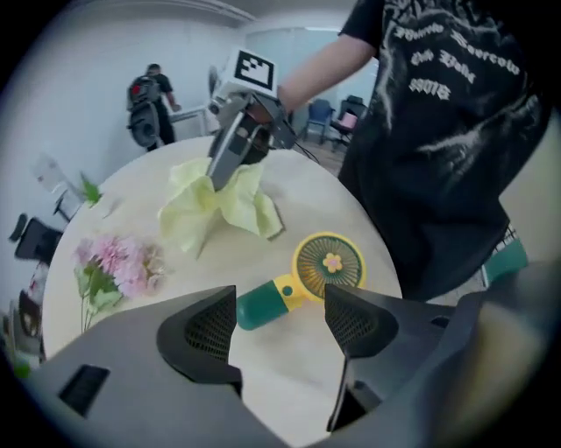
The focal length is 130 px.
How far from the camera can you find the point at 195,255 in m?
0.167

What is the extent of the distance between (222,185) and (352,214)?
0.232 metres

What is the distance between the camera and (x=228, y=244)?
0.183 m

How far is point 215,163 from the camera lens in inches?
5.67

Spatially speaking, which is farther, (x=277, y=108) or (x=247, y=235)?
(x=247, y=235)

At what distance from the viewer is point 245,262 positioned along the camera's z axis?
0.170 meters

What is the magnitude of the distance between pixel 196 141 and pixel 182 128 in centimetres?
257.6

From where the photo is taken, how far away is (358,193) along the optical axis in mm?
262

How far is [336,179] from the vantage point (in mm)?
307

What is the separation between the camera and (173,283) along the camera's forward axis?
0.139m

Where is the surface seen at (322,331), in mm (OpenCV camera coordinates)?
(49, 128, 125)

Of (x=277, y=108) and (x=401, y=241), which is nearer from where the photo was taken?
(x=277, y=108)

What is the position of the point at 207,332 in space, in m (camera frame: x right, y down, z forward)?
(-0.037, 0.056, 0.050)

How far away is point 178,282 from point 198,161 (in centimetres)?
16.3

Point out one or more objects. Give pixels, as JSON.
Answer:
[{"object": "fan", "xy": [329, 263]}]

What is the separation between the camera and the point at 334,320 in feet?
0.233

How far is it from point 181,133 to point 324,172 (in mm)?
3052

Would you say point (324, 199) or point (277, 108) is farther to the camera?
point (324, 199)
